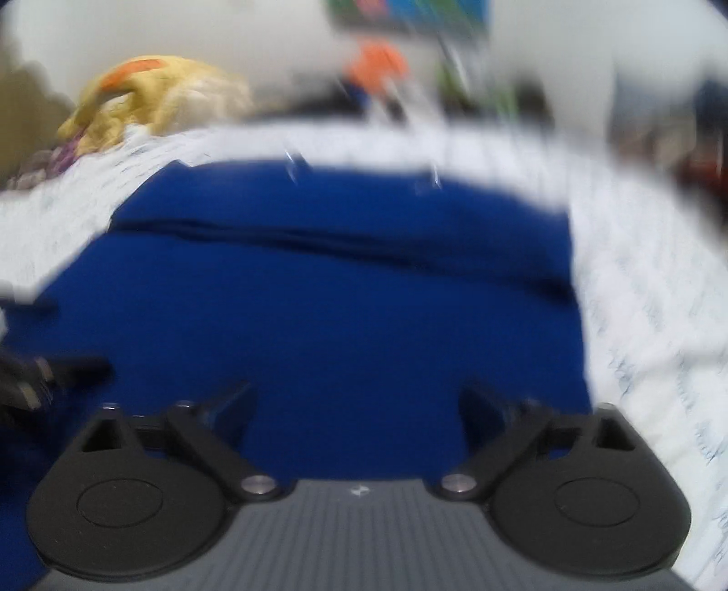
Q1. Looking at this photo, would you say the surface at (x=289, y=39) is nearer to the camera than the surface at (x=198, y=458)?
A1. nope

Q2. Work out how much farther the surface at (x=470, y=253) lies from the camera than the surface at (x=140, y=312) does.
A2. 4 centimeters

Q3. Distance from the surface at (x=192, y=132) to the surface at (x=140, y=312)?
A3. 64 centimeters

